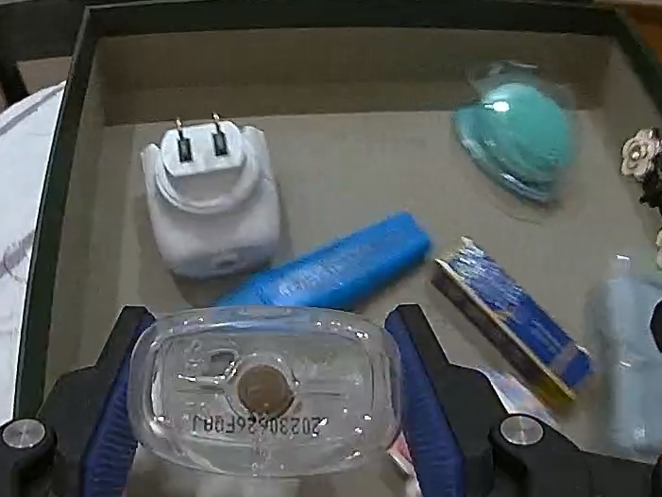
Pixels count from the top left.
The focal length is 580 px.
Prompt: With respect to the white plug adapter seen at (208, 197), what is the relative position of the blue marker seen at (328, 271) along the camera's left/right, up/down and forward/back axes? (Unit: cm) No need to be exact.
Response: 4 cm right, 3 cm down, 1 cm forward

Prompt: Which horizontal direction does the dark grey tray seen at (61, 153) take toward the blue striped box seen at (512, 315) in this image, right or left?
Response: Right

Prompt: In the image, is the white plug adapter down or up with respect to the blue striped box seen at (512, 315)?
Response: Up

